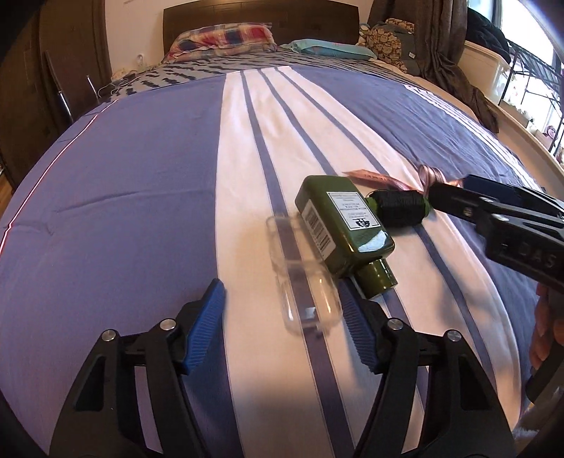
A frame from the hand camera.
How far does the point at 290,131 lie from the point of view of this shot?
244mm.
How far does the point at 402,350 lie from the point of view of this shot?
58mm.
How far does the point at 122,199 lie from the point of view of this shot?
164mm.
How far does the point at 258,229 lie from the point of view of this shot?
146mm.
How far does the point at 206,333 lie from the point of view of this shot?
81mm.
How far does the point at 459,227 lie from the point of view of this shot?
149mm.
